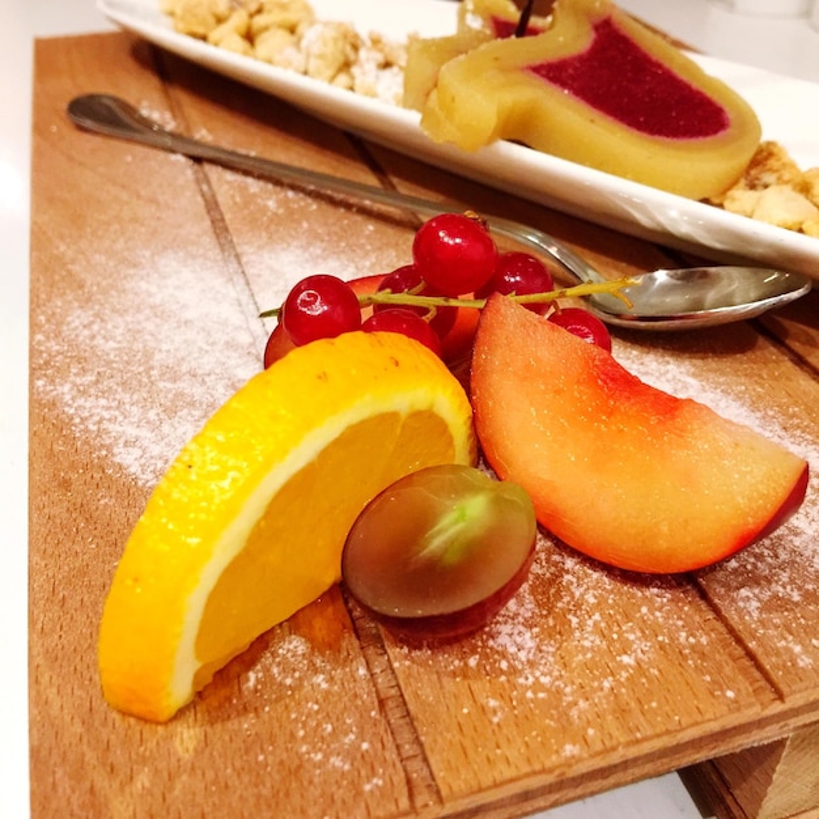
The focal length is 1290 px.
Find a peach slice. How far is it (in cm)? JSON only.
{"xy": [620, 452], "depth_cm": 18.8}
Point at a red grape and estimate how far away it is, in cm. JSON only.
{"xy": [440, 552], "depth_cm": 17.5}
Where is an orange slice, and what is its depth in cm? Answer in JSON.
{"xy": [268, 508], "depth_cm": 16.8}
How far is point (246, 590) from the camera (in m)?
0.171
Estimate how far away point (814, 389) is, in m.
0.230
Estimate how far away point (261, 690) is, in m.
0.174
